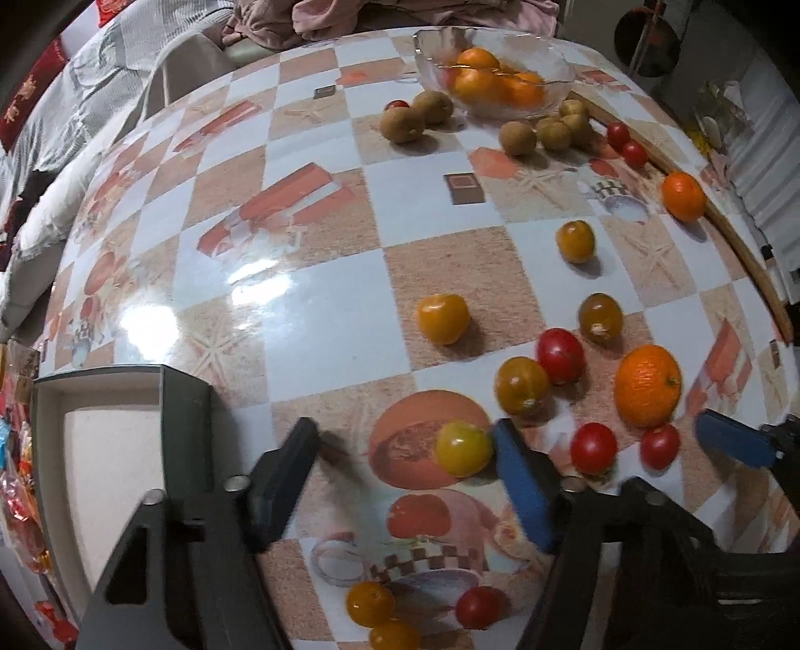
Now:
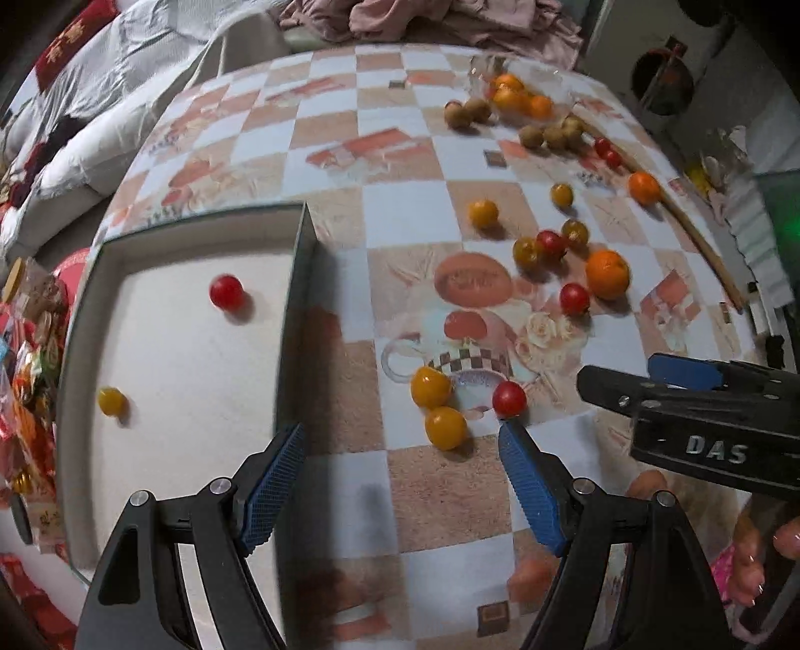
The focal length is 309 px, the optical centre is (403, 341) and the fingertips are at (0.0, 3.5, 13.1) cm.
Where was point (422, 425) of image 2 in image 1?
[367, 638]
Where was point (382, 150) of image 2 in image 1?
[291, 209]
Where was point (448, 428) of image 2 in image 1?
[391, 648]
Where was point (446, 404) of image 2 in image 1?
[393, 616]
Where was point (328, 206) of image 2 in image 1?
[220, 327]
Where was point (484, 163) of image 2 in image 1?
[446, 200]
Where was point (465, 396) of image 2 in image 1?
[421, 598]
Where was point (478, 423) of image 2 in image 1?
[439, 622]
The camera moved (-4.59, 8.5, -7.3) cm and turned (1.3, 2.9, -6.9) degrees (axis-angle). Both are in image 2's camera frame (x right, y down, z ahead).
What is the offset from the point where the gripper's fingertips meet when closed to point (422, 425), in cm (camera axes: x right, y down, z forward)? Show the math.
In image 1: (367, 638)
Lens distortion: too large to triangulate
Depth by eye: about 16.6 cm
Right of the camera = (x - centre x) * depth / focal length = (422 - 403) * 16.6 / 309 = 1.0 cm
Down from the camera = (y - centre y) * depth / focal length = (425 - 341) * 16.6 / 309 = 4.5 cm
Offset = (right, down, depth) - fingertips = (1.0, 4.5, 16.6) - (0.0, 3.5, 13.1) = (1.0, 1.0, 3.5) cm
Between the fingers? no
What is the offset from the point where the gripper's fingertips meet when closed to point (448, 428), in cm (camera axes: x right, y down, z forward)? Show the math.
In image 1: (391, 648)
Lens distortion: too large to triangulate
Depth by eye: about 14.8 cm
Right of the camera = (x - centre x) * depth / focal length = (448 - 403) * 14.8 / 309 = 2.2 cm
Down from the camera = (y - centre y) * depth / focal length = (428 - 341) * 14.8 / 309 = 4.2 cm
Offset = (right, down, depth) - fingertips = (2.2, 4.2, 14.8) - (0.0, 3.5, 13.1) = (2.2, 0.7, 1.7) cm
Between the fingers? maybe
